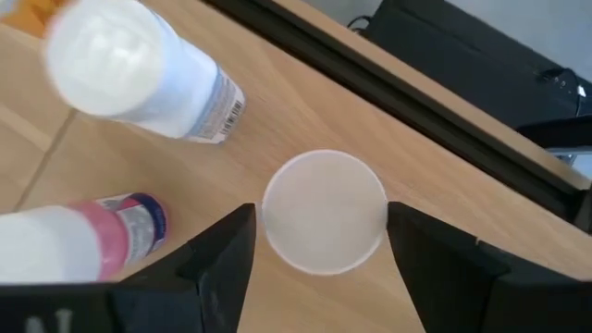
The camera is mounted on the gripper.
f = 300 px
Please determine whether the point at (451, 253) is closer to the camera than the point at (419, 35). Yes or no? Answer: yes
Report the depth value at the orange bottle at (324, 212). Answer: around 10.3cm
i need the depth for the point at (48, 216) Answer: around 10.5cm
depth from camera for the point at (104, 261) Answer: around 11.8cm
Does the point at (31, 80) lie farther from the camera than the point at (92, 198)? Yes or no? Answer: yes
